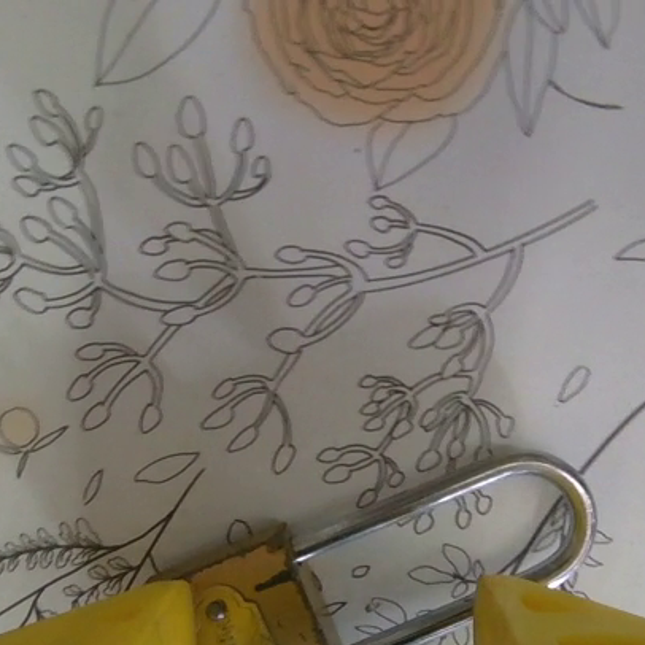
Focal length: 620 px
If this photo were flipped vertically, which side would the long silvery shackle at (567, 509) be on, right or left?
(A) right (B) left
(A)
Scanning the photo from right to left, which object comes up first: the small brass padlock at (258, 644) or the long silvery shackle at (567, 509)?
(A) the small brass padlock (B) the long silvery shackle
(B)
